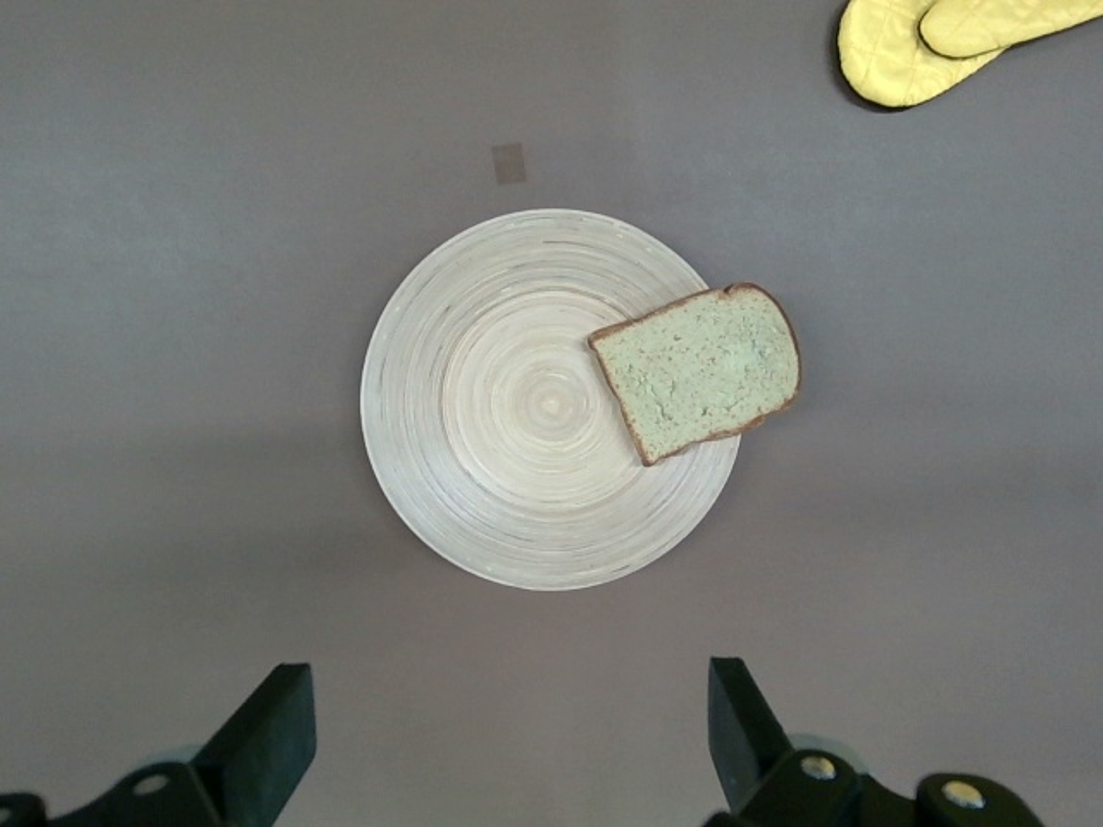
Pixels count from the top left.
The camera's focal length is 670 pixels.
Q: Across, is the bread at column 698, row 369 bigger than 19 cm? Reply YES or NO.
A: NO.
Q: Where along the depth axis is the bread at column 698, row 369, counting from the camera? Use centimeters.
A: It's about 50.5 cm away.
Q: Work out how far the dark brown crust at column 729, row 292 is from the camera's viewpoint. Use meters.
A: The depth is 0.486 m.
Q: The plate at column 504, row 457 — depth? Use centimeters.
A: 55.7 cm or so.
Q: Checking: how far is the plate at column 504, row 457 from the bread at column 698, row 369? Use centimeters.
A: 17.4 cm
